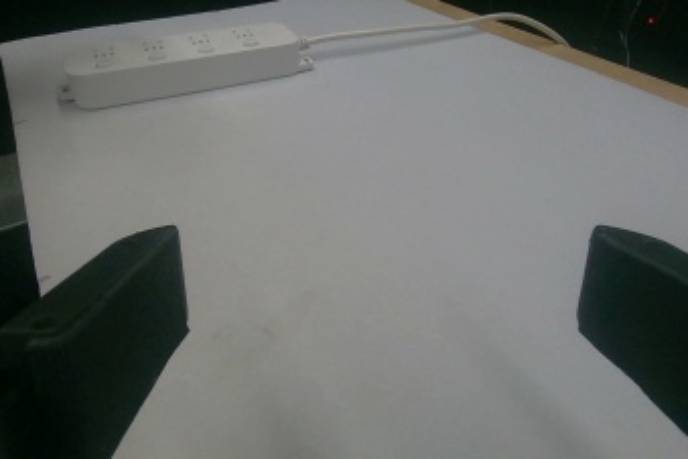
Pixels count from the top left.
1. What depth would a depth sensor at the camera report for the power strip at (120, 74) in centimeters?
36.0cm
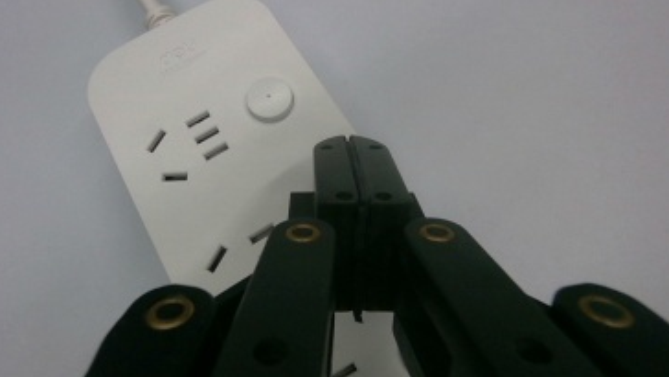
2. What depth would a depth sensor at the camera report for the power strip at (215, 111) in centimeters?
12.7cm
